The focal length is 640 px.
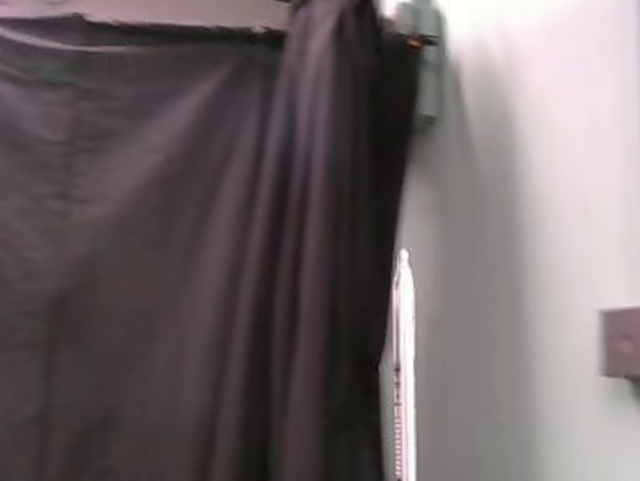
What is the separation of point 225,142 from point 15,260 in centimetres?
47.2

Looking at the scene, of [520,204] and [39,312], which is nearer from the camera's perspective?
[520,204]

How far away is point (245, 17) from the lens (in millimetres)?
2575

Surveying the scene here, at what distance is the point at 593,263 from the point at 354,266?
40.6 cm

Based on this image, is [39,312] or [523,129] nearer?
[523,129]

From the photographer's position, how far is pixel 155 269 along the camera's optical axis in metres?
1.286

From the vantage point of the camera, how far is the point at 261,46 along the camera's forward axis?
1396 millimetres

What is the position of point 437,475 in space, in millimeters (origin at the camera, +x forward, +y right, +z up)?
(1212, 228, -457)

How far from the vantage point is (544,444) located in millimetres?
921

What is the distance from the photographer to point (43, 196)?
1.325m

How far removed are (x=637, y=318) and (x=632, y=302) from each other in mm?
60

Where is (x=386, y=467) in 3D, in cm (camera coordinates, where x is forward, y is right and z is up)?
(107.4, 11.4, -38.8)

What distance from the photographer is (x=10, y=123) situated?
1.364 m

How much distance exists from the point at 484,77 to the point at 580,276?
1.615 feet

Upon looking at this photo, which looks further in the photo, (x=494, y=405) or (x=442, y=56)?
(x=442, y=56)

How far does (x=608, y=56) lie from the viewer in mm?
896

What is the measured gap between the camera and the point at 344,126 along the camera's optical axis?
1158 millimetres
